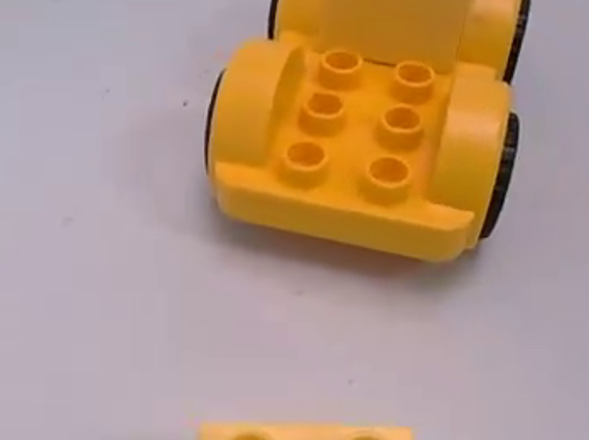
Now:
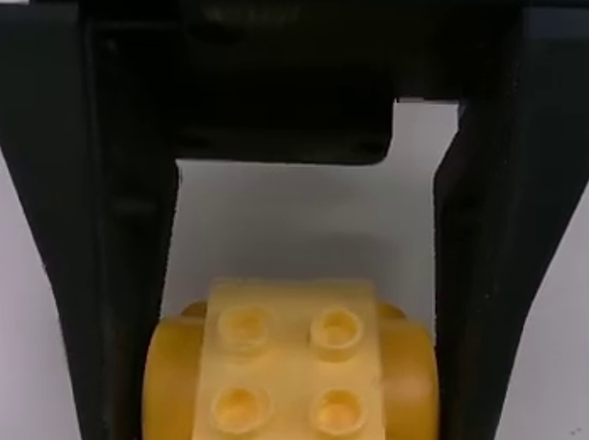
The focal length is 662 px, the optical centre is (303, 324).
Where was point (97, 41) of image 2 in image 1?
out of view
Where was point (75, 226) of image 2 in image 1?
out of view
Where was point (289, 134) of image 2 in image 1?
moved
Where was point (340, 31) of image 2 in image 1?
out of view
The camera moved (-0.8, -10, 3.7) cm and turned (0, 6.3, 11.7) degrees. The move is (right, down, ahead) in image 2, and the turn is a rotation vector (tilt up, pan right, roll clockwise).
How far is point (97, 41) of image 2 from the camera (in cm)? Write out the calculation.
Match in image 1: out of view, so can't triangulate
Estimated depth ~ 10.0 cm
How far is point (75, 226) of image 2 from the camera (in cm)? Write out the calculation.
Match in image 1: out of view, so can't triangulate
Estimated depth ~ 10.5 cm
